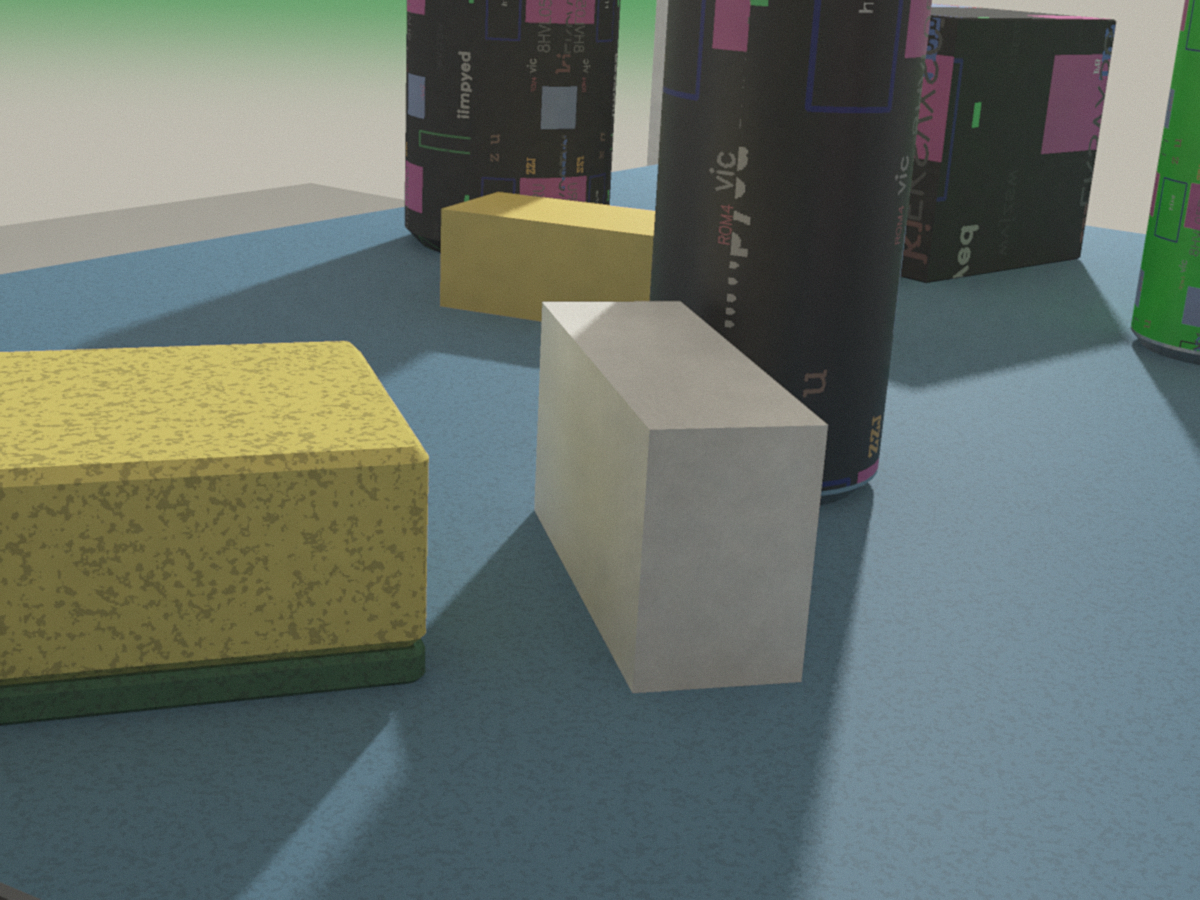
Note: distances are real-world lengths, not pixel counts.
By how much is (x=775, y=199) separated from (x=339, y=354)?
9.0 centimetres

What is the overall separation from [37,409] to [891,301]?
17.0cm

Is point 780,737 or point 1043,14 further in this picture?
point 1043,14

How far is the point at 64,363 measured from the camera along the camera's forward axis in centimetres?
26.2

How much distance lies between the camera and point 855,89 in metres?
0.294

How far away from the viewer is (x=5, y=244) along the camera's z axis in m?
4.913

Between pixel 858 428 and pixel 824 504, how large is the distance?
0.018 metres

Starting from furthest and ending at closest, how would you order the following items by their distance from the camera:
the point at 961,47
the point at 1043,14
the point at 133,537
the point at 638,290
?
1. the point at 1043,14
2. the point at 961,47
3. the point at 638,290
4. the point at 133,537

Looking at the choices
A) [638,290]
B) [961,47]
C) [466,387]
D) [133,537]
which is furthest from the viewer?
[961,47]

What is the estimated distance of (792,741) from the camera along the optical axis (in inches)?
9.06

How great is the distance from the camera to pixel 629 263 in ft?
1.478

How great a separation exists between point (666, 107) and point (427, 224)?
0.813ft

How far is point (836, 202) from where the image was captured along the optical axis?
0.984 ft

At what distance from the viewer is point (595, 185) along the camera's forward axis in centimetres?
55.1

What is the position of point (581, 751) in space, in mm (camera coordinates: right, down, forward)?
(-3, 44, 224)

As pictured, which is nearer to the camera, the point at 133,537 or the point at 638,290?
the point at 133,537

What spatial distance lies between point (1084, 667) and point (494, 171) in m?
0.326

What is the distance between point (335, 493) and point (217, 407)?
0.099ft

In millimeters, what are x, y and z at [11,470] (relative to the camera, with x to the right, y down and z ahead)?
(-81, 3, 212)

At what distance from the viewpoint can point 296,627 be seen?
23.1 centimetres

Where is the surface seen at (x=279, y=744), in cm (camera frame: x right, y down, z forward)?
(-4.6, 4.2, 22.2)

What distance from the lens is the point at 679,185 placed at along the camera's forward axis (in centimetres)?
31.0

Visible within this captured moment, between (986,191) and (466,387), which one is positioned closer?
(466,387)
